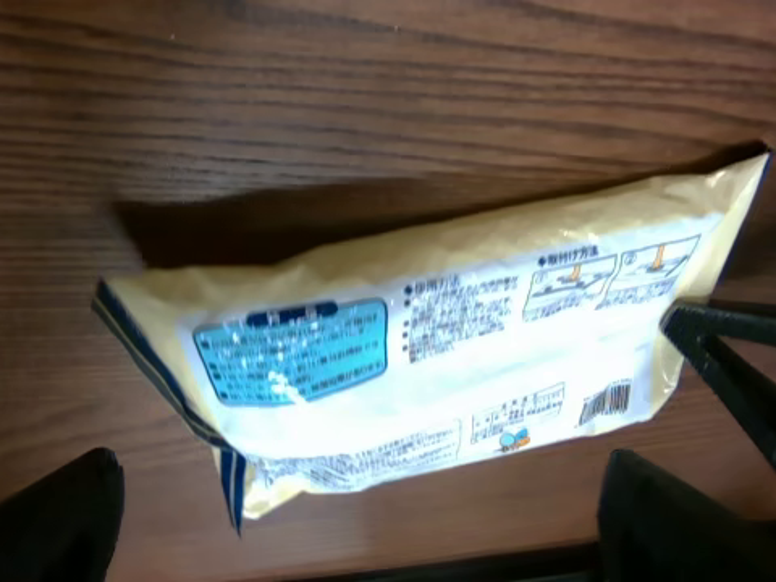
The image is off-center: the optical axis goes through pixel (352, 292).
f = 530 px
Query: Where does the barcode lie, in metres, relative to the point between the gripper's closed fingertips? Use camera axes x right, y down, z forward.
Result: (0.122, 0.018, 0.149)
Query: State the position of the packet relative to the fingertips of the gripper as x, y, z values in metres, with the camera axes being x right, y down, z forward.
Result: (0.031, -0.015, 0.086)
